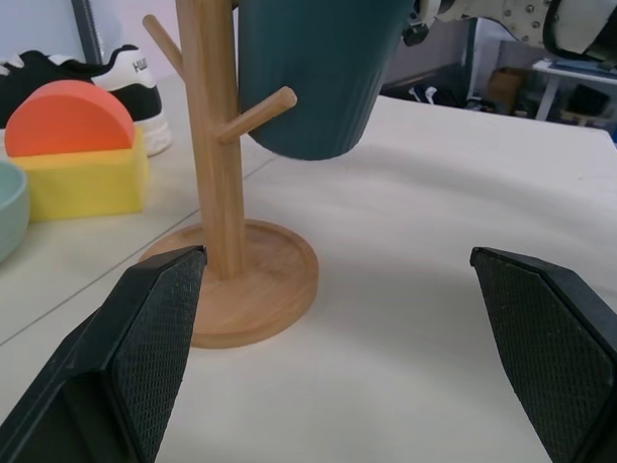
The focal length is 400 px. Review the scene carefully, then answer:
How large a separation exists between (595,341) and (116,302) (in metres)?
0.078

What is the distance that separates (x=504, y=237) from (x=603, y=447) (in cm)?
31.3

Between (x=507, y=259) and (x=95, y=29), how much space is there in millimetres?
1024

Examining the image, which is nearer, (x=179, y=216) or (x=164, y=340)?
(x=164, y=340)

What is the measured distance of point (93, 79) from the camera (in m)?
0.404

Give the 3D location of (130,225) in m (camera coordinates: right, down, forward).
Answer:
(-0.154, -0.005, 0.343)

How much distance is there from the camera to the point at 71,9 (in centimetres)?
81.9

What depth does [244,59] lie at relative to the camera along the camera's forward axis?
191 mm

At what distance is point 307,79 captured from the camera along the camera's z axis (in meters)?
0.185

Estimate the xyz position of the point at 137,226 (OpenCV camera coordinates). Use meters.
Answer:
(-0.148, -0.004, 0.342)

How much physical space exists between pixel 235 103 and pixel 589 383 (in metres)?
0.188

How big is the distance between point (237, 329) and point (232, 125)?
11.7 centimetres

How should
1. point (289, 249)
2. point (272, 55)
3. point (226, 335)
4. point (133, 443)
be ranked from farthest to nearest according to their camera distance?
point (289, 249) > point (226, 335) > point (272, 55) > point (133, 443)

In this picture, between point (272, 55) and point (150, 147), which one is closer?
point (272, 55)

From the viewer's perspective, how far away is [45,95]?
1.058 ft

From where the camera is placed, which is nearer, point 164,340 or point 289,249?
point 164,340

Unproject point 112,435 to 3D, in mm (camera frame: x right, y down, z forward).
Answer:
(-31, 32, 62)

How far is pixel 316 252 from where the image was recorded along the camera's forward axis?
0.320 metres

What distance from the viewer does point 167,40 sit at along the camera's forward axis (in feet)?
0.644

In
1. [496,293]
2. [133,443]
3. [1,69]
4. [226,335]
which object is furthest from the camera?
[1,69]

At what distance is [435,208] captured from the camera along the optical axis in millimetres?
386

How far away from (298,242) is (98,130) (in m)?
0.202

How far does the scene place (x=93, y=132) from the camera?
341 mm
